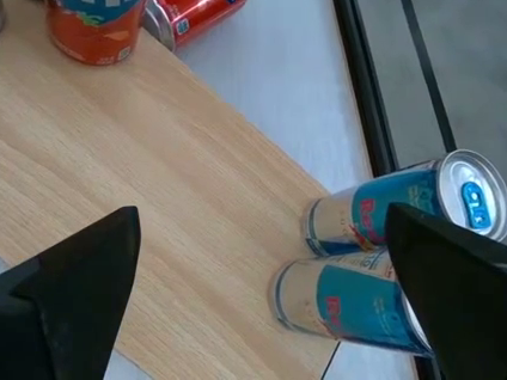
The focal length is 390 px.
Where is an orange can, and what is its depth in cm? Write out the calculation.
Location: (98, 0)
Endpoints: (48, 7), (144, 7)
Span in pixels = 144 − 48 = 96 px
True span ≈ 6.0 cm
Distance = focal length × true span / span in pixels = 390 × 6.0 / 96 = 24.4 cm
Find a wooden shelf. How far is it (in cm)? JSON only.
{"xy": [83, 154], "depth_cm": 27.9}
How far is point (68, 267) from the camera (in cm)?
7.1
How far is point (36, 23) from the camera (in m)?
0.292
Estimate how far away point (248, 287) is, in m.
0.295
